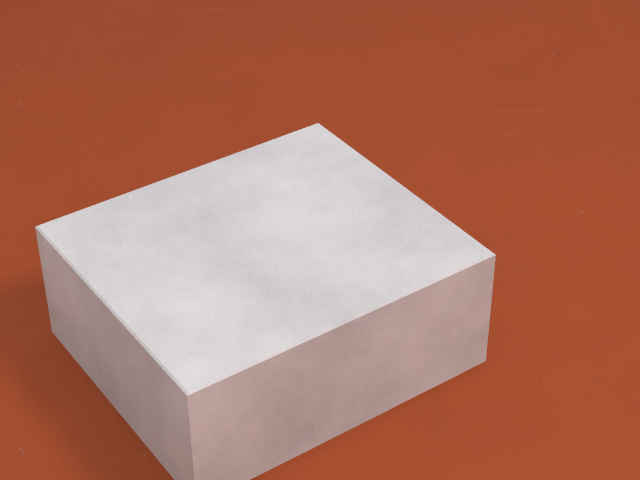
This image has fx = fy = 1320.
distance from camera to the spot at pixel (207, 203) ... 21 in.
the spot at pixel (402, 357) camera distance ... 19 in.
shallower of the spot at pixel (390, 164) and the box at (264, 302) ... The box at (264, 302).
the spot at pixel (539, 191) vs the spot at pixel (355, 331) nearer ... The spot at pixel (355, 331).
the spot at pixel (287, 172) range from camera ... 21 in.
